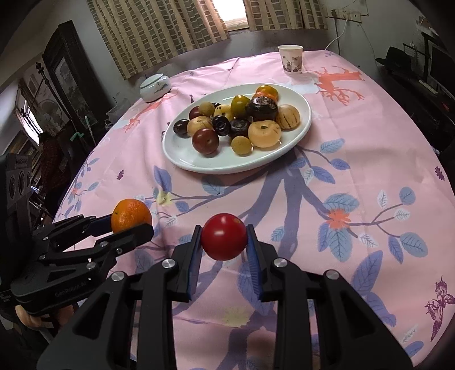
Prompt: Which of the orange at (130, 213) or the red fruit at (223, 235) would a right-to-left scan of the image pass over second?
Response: the orange

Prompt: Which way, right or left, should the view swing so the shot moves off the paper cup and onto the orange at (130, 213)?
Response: left

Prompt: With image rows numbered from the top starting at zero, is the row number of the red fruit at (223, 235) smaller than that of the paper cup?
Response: no

